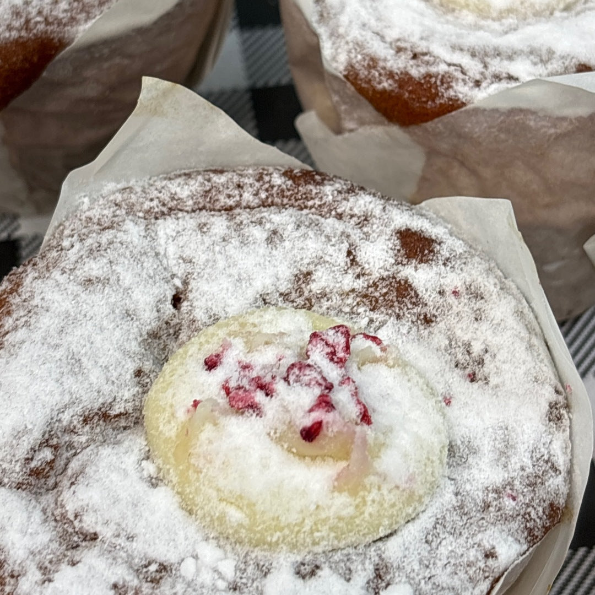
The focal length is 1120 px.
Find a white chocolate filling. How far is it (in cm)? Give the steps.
Pixel: (295, 432)
Edges: (147, 403), (444, 460)
Size in pixels = sqrt((444 - 147)**2 + (460 - 403)**2) = 302 px
Physical size ~ 4.1 cm
Distance from the camera = focal length * physical size / size in pixels = 1120 * 4.1 / 302 = 15.2 cm
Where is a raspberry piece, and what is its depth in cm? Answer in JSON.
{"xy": [307, 377], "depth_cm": 15.1}
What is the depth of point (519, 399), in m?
0.17
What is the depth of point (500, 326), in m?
0.17
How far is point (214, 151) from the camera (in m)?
0.20
